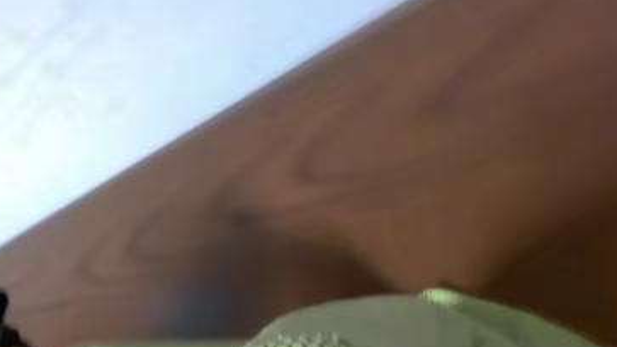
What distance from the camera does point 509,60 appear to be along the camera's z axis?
350mm

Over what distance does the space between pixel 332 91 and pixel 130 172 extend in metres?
0.261

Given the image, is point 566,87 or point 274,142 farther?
point 274,142

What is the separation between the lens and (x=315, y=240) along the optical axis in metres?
0.377

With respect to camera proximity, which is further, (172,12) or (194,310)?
(172,12)

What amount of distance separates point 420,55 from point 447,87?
40 mm

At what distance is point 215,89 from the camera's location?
0.530 metres

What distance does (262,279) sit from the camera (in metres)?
0.391

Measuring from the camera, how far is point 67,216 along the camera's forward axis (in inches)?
24.82

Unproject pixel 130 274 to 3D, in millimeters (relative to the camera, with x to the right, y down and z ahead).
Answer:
(-167, 94, 496)

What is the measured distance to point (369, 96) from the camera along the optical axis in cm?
40.8

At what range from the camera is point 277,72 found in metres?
0.504

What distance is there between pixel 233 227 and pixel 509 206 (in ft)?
0.694

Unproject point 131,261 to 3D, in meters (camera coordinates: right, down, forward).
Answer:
(-0.168, 0.083, 0.503)

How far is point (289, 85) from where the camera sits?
1.543 ft

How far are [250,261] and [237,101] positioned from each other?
0.558 ft

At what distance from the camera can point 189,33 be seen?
48.3 centimetres

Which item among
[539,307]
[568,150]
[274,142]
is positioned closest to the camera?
[539,307]

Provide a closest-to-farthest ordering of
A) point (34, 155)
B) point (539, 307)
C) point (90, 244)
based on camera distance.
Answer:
1. point (539, 307)
2. point (90, 244)
3. point (34, 155)

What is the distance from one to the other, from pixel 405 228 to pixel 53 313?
409 millimetres

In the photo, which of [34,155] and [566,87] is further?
[34,155]

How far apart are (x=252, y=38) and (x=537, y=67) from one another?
23.8 cm

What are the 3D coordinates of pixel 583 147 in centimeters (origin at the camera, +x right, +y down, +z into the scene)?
(13.8, -1.3, 29.8)
